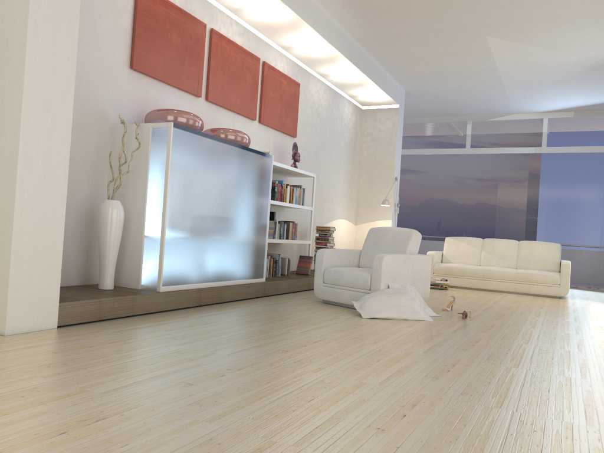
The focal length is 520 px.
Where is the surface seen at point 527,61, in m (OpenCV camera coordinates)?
(3.45, -2.53, 8.02)

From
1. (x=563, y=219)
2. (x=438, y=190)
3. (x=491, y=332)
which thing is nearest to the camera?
(x=491, y=332)

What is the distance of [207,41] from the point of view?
573cm

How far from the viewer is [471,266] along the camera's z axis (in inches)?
334

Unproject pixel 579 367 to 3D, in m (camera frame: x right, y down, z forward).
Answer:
(1.72, 0.87, 3.24)

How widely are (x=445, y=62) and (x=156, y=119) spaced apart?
5.41 m

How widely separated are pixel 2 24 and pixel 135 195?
162cm

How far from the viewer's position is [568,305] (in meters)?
6.92

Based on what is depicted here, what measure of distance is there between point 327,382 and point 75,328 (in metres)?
1.82

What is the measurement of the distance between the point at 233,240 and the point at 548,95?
24.2ft

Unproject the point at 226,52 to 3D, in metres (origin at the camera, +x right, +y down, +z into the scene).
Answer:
(-0.86, -1.99, 5.98)

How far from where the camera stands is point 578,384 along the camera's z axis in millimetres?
2821

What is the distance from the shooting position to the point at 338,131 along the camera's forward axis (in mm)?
9058

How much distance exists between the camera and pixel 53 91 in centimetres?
327

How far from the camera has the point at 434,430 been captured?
1.98 m

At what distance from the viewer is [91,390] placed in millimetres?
2181

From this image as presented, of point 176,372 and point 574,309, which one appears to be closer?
point 176,372

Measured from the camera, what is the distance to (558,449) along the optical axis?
6.13 ft

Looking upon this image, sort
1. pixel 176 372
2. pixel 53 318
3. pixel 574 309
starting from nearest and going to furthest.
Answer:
pixel 176 372
pixel 53 318
pixel 574 309

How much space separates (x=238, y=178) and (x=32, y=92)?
2.29 meters

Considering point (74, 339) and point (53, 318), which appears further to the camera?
point (53, 318)

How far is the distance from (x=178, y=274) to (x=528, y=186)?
8.89m

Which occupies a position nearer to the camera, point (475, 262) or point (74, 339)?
point (74, 339)
